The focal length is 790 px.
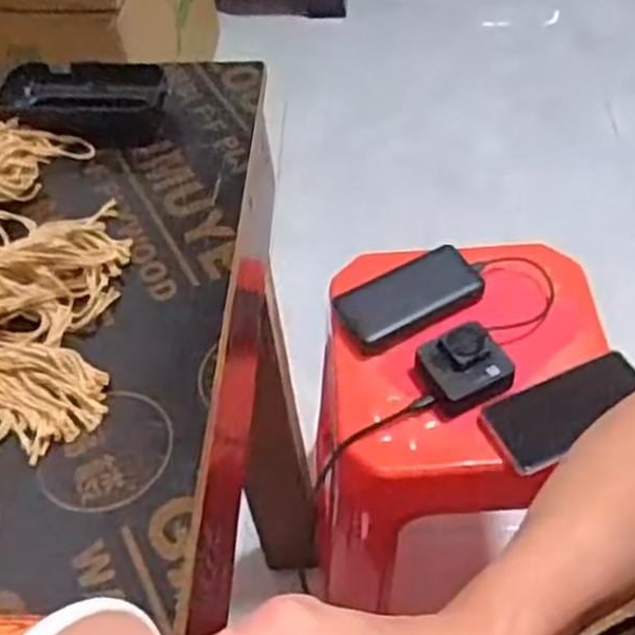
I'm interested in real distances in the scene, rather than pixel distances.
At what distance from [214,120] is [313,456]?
78.6cm

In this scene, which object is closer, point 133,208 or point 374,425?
point 133,208

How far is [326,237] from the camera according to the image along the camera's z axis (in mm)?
1834

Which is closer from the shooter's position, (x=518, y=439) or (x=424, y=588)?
(x=518, y=439)

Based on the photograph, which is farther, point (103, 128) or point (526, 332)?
point (526, 332)

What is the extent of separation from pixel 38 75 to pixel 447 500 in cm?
52.5

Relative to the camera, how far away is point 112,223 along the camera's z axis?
0.472 metres

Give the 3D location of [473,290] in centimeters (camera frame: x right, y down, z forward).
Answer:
(16.9, -2.9, 85.1)

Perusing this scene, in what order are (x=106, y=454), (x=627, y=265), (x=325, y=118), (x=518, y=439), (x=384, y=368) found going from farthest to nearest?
(x=627, y=265) > (x=325, y=118) > (x=384, y=368) > (x=518, y=439) > (x=106, y=454)

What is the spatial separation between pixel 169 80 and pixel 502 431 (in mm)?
436

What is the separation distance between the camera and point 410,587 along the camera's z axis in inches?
55.29

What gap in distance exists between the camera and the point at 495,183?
213.8cm

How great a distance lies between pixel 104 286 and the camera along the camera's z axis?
0.440m

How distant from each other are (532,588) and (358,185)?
1.509 metres

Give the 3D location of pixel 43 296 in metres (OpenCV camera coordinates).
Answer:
(-0.142, -0.011, 0.420)

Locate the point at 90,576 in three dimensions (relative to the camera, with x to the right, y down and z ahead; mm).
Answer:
(-95, 109, 345)

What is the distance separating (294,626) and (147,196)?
0.288 m

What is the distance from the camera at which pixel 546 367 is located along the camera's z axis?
2.592 feet

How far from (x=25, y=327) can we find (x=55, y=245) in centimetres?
4.6

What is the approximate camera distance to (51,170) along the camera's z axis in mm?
500

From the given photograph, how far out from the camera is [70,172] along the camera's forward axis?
0.501 metres

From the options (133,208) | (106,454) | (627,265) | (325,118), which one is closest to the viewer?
(106,454)

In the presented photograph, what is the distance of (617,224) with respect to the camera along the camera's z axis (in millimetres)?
2278
